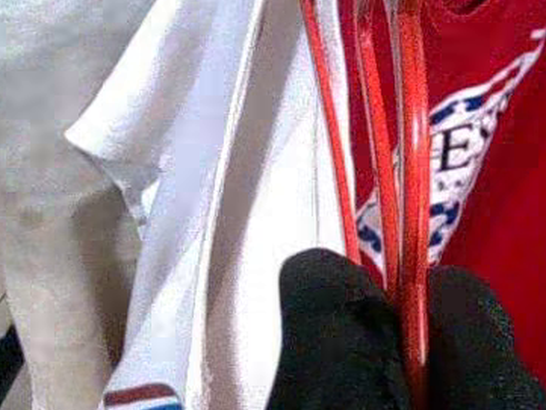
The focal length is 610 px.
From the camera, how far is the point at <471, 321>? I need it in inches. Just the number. 2.8
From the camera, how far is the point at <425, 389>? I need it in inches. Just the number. 2.7
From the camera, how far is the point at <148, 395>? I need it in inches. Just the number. 8.2
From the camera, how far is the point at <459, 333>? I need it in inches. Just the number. 2.8
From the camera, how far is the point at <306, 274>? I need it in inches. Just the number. 3.3
